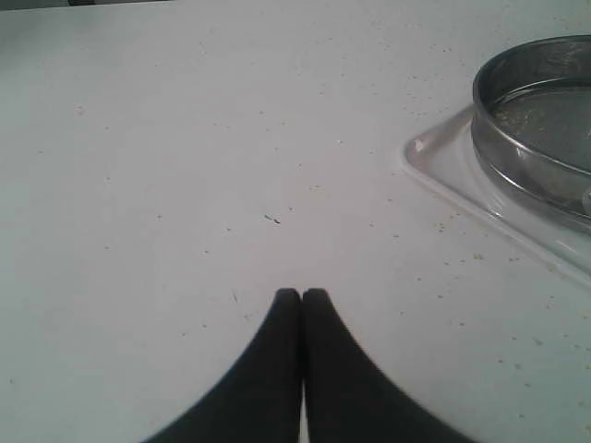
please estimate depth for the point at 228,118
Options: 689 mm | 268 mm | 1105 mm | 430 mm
430 mm

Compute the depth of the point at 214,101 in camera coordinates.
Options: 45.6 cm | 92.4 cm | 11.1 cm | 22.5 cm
45.6 cm

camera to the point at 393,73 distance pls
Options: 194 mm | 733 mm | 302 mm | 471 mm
471 mm

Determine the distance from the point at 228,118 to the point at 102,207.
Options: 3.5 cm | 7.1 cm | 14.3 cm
14.3 cm

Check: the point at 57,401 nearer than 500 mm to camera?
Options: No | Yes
Yes

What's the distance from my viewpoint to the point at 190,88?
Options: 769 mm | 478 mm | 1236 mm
478 mm

